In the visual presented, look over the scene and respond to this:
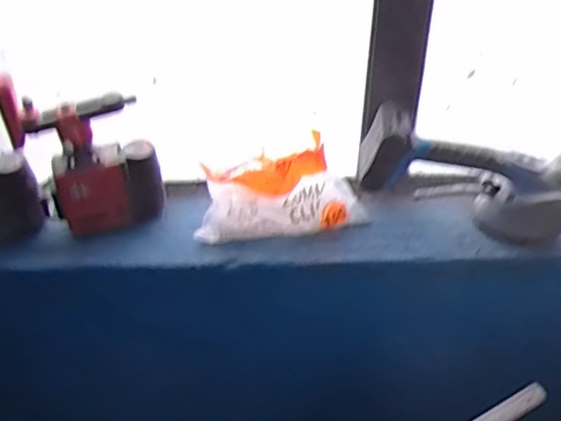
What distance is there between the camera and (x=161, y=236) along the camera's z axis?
2.502 feet

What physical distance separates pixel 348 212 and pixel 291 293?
13.7cm

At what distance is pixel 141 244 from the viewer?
75.1 centimetres

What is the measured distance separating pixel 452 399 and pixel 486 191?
29.8cm

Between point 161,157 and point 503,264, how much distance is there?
1.567ft

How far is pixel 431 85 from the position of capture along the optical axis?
748 millimetres

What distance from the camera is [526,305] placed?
74.8cm

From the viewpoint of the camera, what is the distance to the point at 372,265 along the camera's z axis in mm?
746

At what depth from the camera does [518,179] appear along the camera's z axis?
72.7 centimetres

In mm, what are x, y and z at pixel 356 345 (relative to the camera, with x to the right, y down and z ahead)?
(111, 196, 825)

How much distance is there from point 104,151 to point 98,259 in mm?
140

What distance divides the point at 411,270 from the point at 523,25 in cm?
34.0

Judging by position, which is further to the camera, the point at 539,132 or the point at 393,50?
the point at 539,132

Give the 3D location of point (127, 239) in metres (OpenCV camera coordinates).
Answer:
(-0.202, 0.038, 0.748)

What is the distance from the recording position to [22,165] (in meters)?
0.704

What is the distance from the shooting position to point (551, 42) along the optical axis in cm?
72.4

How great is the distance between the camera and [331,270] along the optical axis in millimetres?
751

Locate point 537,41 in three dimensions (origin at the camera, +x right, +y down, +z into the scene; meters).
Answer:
(0.328, -0.216, 0.724)

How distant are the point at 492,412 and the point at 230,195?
0.451 m

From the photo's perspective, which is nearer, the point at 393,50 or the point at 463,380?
the point at 393,50
